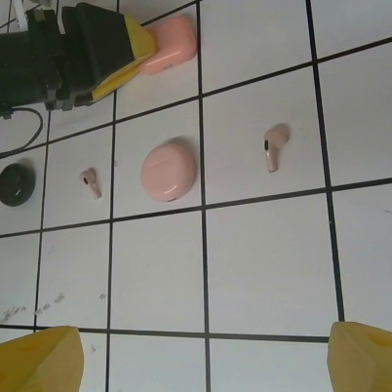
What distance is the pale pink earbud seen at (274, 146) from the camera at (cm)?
28.9 cm

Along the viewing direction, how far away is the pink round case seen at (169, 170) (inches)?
12.5 in

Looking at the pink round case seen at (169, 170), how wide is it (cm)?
5.1 cm

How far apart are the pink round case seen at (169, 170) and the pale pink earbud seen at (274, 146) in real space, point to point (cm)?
8.7 cm

